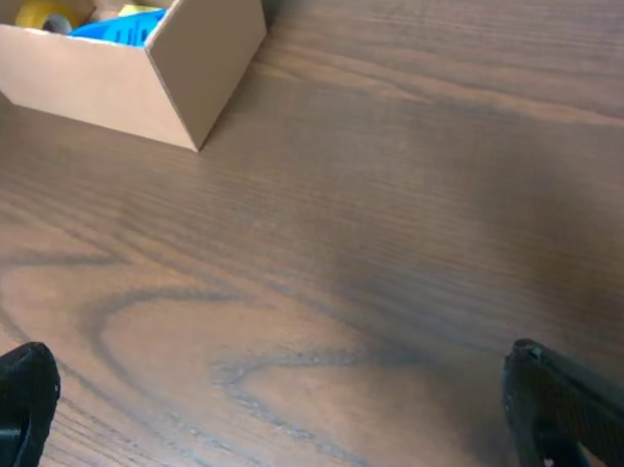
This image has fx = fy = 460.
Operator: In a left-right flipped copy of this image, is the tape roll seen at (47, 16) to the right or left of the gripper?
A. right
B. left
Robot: A
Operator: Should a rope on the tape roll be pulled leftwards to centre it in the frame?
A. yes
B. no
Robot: B
